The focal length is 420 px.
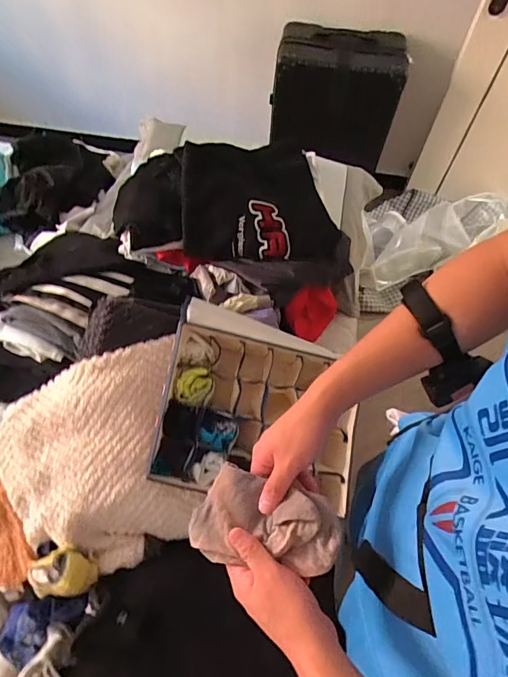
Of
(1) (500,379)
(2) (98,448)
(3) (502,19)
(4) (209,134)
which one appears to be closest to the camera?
(1) (500,379)

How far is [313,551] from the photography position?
40.6 cm

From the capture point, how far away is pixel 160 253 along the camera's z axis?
95.2cm

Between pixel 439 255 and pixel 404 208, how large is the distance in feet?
1.11

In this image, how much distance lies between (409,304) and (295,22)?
165.2 cm

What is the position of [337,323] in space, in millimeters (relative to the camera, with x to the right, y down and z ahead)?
(214, -38, 1088)

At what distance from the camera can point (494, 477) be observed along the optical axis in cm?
27.5

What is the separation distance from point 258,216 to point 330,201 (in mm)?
253

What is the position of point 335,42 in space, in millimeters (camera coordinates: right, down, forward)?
(276, -1007, 1441)

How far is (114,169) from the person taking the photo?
137.2cm

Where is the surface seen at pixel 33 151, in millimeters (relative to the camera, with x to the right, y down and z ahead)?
(-647, -551, 1247)

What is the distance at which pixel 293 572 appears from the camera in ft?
1.31

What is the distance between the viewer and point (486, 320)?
40.6 cm

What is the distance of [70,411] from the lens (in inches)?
28.40

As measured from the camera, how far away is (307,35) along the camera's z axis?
5.016 feet

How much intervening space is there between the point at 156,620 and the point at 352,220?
0.96 meters

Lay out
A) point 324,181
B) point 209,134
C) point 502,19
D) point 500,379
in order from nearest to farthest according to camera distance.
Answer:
point 500,379
point 324,181
point 502,19
point 209,134

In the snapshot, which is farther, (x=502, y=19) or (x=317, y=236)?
(x=502, y=19)

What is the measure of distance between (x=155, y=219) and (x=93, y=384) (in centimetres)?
40.7

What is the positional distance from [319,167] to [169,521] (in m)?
0.88

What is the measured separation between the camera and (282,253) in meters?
0.94

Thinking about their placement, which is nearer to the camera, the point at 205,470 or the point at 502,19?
the point at 205,470
